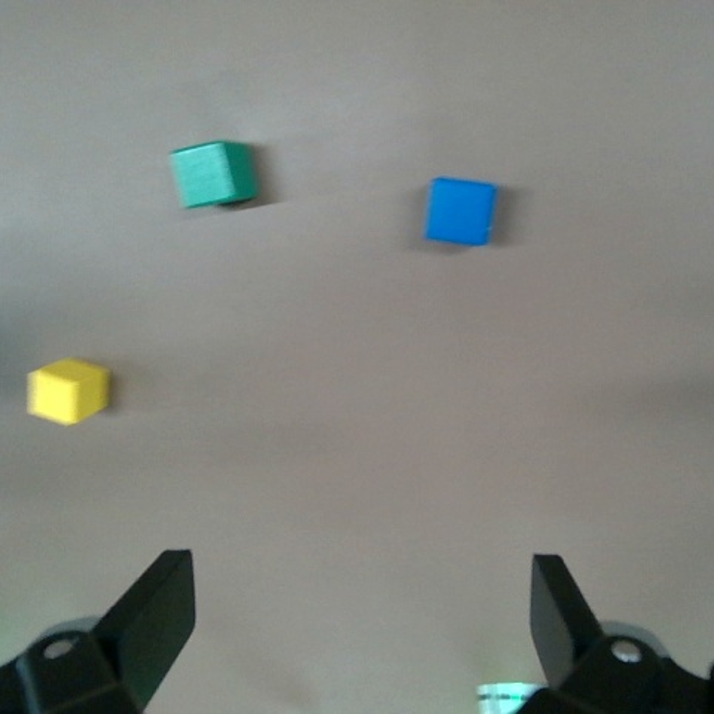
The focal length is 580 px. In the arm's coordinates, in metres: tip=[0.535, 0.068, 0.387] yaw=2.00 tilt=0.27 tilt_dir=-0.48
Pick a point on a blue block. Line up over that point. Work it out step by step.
Blue block: pixel (460, 208)
Going straight down, the gripper lands at: (479, 308)
Offset right in the picture ≈ -0.014 m
Offset up in the picture ≈ 0.090 m
Picture right, in the arm's axes = (cos(yaw), sin(yaw)) = (cos(2.00), sin(2.00)) = (-0.416, 0.909)
Picture up, in the arm's axes = (-sin(yaw), cos(yaw)) = (-0.909, -0.416)
Move = offset right × picture right + offset up × picture up = -0.014 × (-0.416, 0.909) + 0.090 × (-0.909, -0.416) = (-0.076, -0.050) m
New position = tip + move = (0.535, 0.068) + (-0.076, -0.050) = (0.459, 0.018) m
Length of the move = √((-0.076)² + (-0.050)²) = 0.091 m
Already lined up (within 0.02 m)? 0.091 ≥ 0.02, so no
